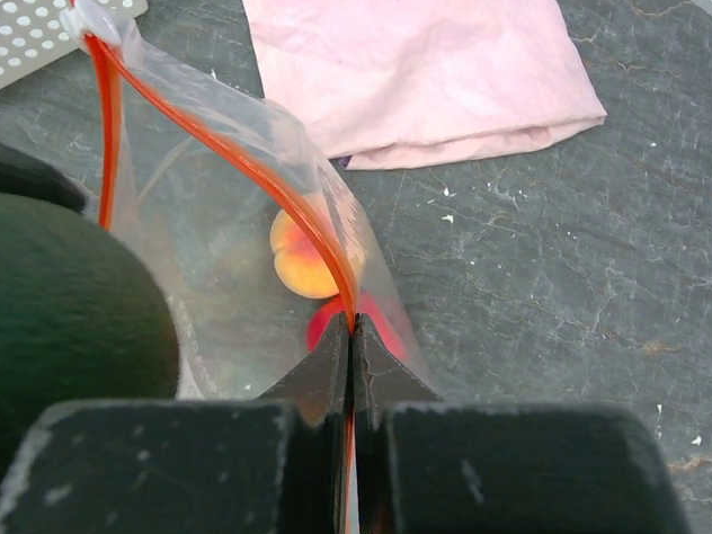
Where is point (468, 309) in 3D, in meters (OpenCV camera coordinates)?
(0.102, 0.038, 0.398)

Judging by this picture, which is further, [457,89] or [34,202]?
[457,89]

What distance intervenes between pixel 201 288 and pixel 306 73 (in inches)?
8.33

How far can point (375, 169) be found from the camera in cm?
40.1

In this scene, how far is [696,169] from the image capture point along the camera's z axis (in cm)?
43.7

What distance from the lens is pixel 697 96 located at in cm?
44.6

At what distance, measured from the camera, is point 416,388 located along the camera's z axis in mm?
85

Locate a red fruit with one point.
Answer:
[320, 327]

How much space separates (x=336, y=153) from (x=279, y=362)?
0.612ft

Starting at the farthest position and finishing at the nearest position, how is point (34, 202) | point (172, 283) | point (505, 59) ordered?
point (505, 59) → point (172, 283) → point (34, 202)

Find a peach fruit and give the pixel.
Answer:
[299,260]

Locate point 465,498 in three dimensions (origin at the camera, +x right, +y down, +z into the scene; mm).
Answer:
(8, 16, 30)

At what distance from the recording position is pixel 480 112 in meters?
0.391

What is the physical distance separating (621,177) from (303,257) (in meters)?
0.325

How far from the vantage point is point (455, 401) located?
0.389 meters

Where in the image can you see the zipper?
(257, 179)

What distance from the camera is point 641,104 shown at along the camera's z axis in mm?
438

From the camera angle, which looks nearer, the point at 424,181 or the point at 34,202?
the point at 34,202

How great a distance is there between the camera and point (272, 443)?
33 mm

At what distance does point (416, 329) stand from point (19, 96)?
1.310ft
